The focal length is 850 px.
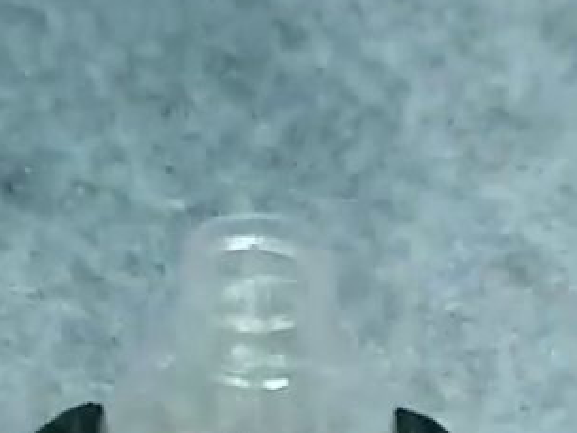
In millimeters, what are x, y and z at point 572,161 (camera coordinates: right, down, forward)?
(41, -8, 126)

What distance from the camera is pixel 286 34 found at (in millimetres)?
120

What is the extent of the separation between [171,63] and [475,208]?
5.0cm

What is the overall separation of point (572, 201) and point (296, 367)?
0.05 meters

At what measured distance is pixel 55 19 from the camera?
0.400 feet

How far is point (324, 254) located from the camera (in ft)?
0.44

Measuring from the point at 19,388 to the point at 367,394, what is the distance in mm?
63

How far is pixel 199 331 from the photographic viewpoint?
0.438 ft

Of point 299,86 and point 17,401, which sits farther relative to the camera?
point 17,401

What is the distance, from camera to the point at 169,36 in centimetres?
12.2

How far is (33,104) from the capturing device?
128mm

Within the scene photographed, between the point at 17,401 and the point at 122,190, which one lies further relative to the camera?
the point at 17,401

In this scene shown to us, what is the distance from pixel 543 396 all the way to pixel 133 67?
8.7 centimetres

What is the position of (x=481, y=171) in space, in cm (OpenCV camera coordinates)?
(2.8, -0.7, 12.8)

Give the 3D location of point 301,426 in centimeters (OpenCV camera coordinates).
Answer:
(0.2, 3.4, 13.5)

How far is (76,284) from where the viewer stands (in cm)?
14.1

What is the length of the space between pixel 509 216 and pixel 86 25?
68 mm

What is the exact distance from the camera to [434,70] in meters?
0.12

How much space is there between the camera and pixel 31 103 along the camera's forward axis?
0.418 feet

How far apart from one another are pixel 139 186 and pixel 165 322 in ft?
0.07

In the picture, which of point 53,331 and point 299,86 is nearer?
point 299,86
